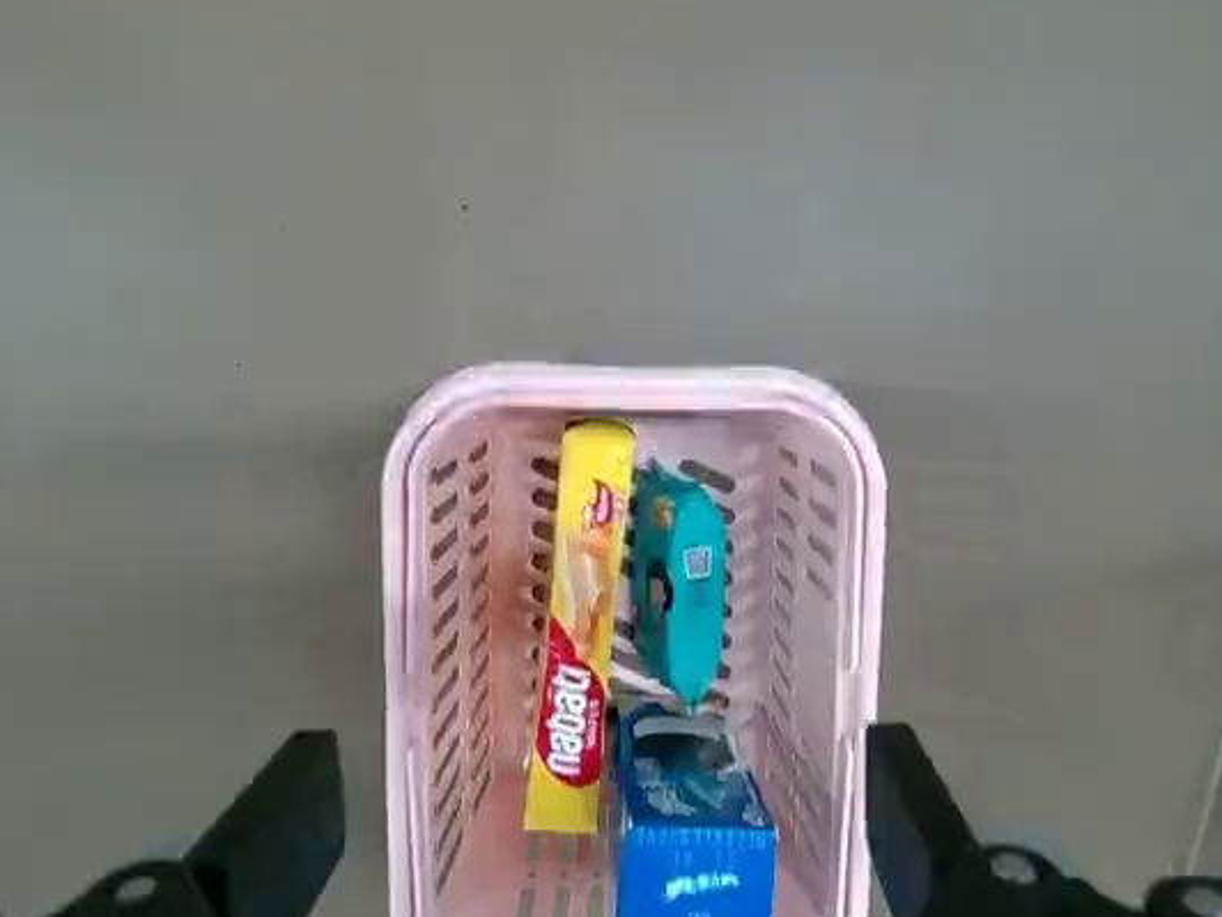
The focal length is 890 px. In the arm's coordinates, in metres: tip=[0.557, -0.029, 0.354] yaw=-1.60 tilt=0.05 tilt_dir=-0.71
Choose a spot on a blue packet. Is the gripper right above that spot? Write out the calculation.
Blue packet: at (694, 856)
Spot straight below the gripper: (626, 498)
Offset right in the picture ≈ 0.026 m
Offset up in the picture ≈ -0.126 m
Picture right, in the arm's axes = (cos(yaw), sin(yaw)) = (cos(-1.60), sin(-1.60)) = (-0.029, -1.000)
Picture up, in the arm's axes = (-sin(yaw), cos(yaw)) = (1.000, -0.029)
Move = offset right × picture right + offset up × picture up = 0.026 × (-0.029, -1.000) + (-0.126) × (1.000, -0.029) = (-0.127, -0.022) m
New position = tip + move = (0.557, -0.029) + (-0.127, -0.022) = (0.430, -0.051) m
Length of the move = √((-0.127)² + (-0.022)²) = 0.129 m
Lined up (within 0.02 m)? 0.129 ≥ 0.02, so no
